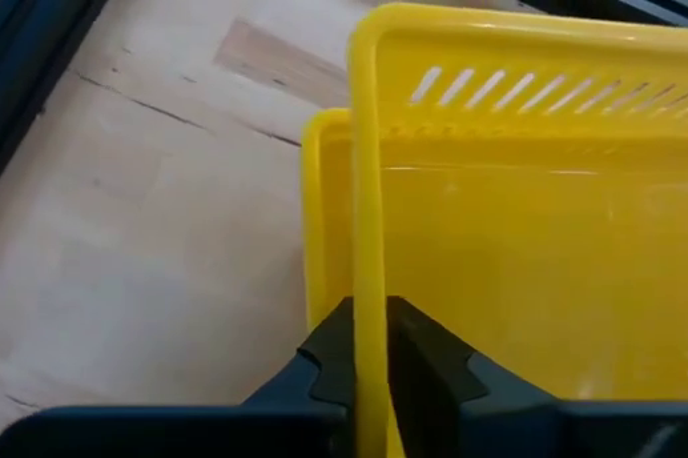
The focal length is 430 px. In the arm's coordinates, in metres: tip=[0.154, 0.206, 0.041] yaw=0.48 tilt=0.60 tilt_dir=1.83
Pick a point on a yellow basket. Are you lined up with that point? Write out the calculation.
Yellow basket: pixel (550, 140)
Where the gripper would land if lowered vertically: (343, 328)
Gap right in the image ≈ 0.061 m
Gap up in the image ≈ 0.058 m
Image right, in the arm's axes = (cos(yaw), sin(yaw)) = (cos(0.48), sin(0.48)) = (0.887, 0.462)
Image up, in the arm's axes = (-sin(yaw), cos(yaw)) = (-0.462, 0.887)
Move = gap right × image right + gap up × image up = 0.061 × (0.887, 0.462) + 0.058 × (-0.462, 0.887) = (0.027, 0.080) m
New position = tip + move = (0.154, 0.206) + (0.027, 0.080) = (0.181, 0.286) m
Distance to move = √(0.027² + 0.080²) = 0.084 m
Lined up (within 0.02 m)? 0.084 ≥ 0.02, so no
